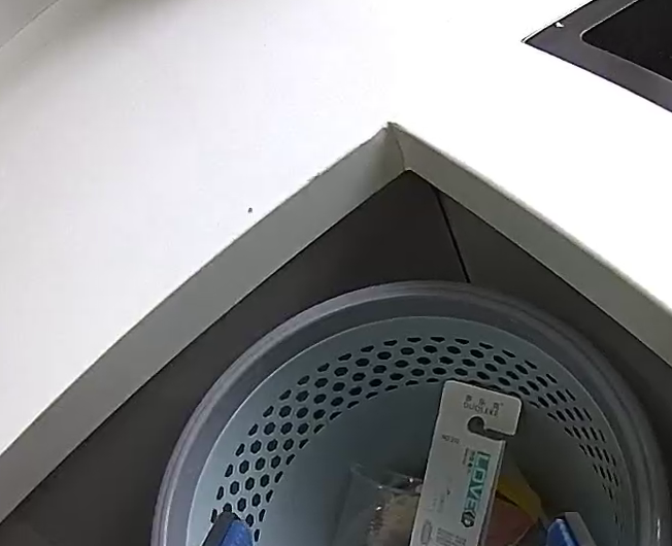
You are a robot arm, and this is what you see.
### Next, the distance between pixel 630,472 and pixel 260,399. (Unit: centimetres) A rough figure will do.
21

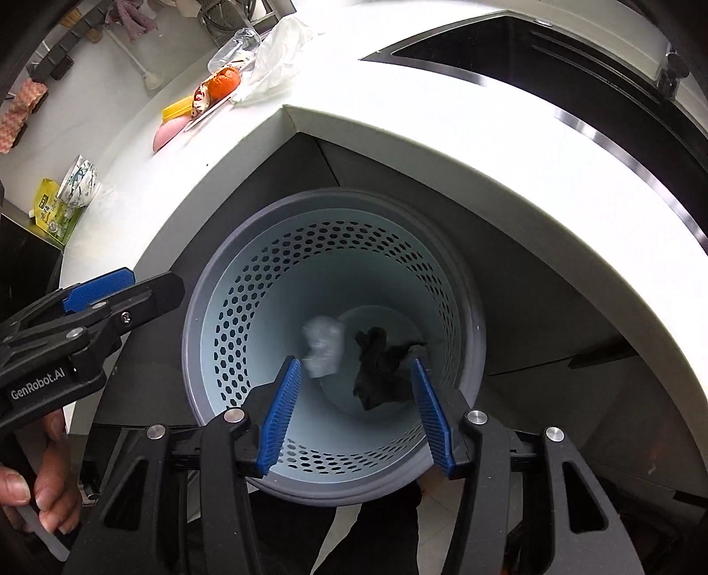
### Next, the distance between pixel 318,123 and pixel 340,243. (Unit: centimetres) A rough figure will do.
14

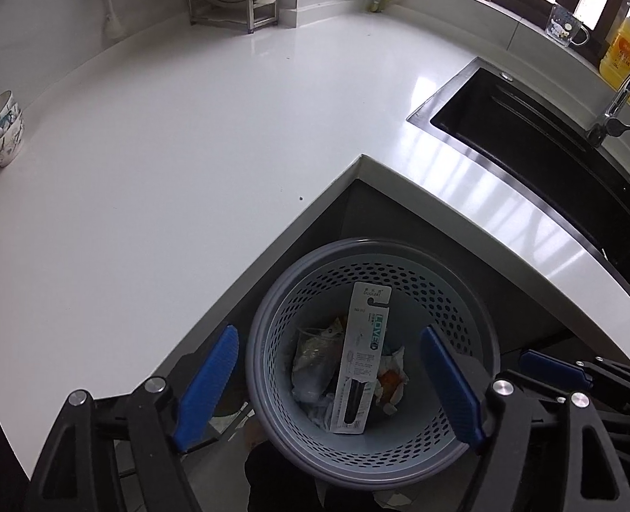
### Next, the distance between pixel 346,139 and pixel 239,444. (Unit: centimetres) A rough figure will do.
94

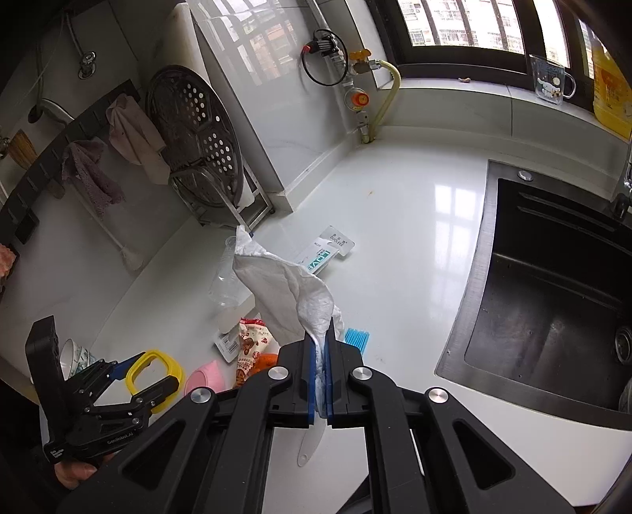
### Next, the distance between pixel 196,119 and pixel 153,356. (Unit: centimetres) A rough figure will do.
34

